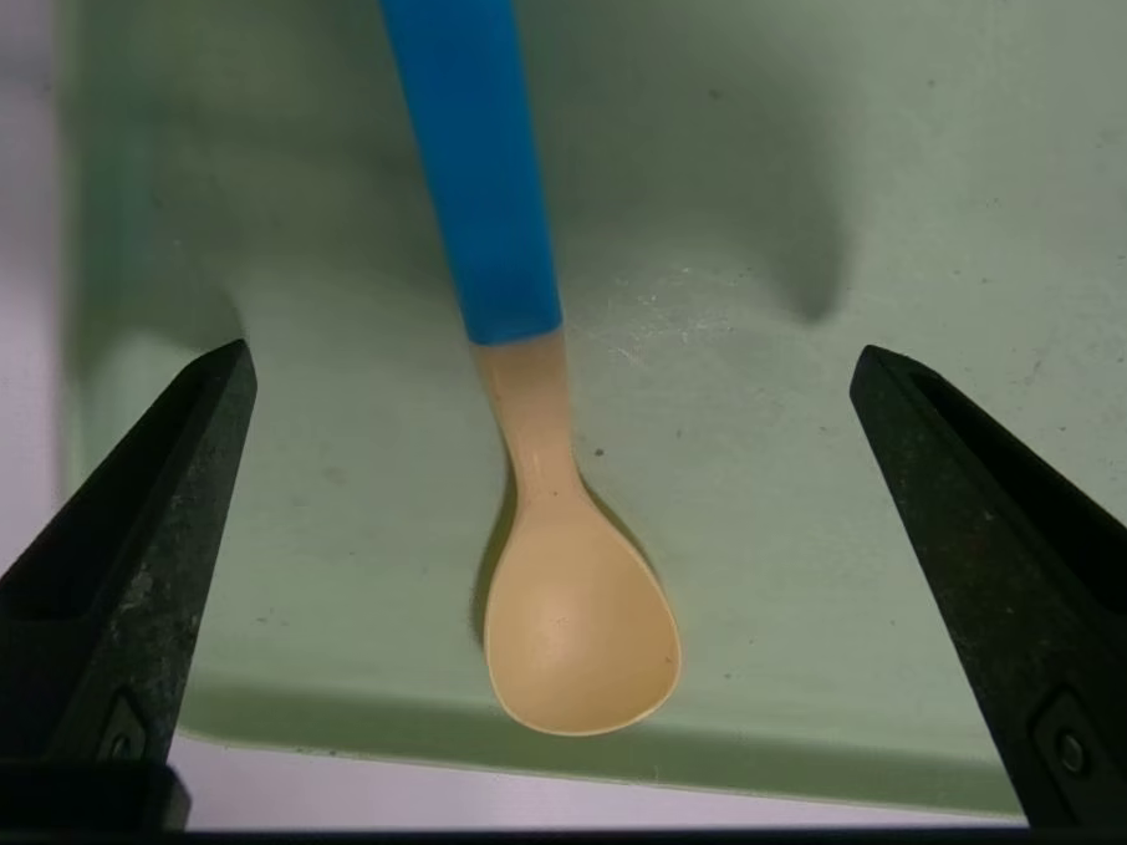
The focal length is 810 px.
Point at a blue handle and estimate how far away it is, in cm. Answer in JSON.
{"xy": [503, 261], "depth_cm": 10.9}
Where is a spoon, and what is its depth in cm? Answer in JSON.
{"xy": [580, 629], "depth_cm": 17.0}
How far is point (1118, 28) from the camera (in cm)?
11.0
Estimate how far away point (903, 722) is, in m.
0.207
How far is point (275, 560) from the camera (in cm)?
16.1
